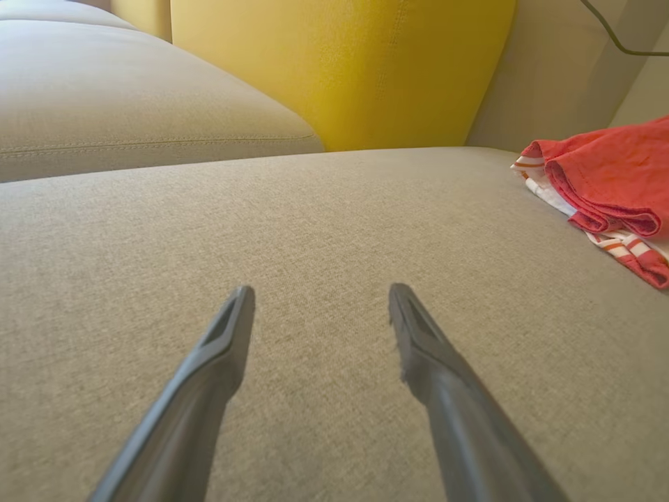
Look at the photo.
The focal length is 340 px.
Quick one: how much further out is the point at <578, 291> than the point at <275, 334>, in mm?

78

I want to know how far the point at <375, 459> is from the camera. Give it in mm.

105

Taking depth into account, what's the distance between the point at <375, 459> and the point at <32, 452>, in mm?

100

